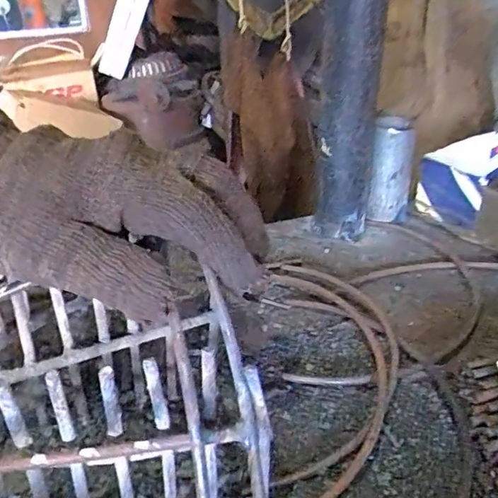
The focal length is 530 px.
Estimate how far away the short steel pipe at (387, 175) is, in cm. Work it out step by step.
Edges: (397, 116), (386, 222)
Real span ≈ 10.2 cm
Span in the image = √((397 - 386)² + (222 - 116)²) = 107 px
Distance from the camera = focal length × real span / span in the image = 530 × 10.2 / 107 = 50.5 cm
